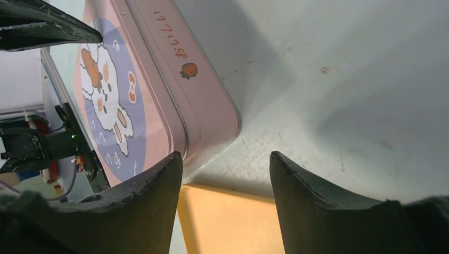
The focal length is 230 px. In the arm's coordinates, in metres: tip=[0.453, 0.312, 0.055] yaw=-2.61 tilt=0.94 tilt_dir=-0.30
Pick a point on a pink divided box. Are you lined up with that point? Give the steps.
Pink divided box: at (156, 106)
Where the gripper would land, going straight down: (264, 139)
Offset right in the image ≈ -0.045 m
Offset up in the image ≈ 0.030 m
Image right, in the arm's axes = (cos(yaw), sin(yaw)) = (cos(-2.61), sin(-2.61)) = (-0.862, -0.507)
Image up, in the arm's axes = (-sin(yaw), cos(yaw)) = (0.507, -0.862)
Move = offset right × image right + offset up × image up = -0.045 × (-0.862, -0.507) + 0.030 × (0.507, -0.862) = (0.054, -0.003) m
New position = tip + move = (0.453, 0.312) + (0.054, -0.003) = (0.507, 0.309) m
Length of the move = √(0.054² + (-0.003)²) = 0.054 m
Lined up (within 0.02 m)? 0.054 ≥ 0.02, so no
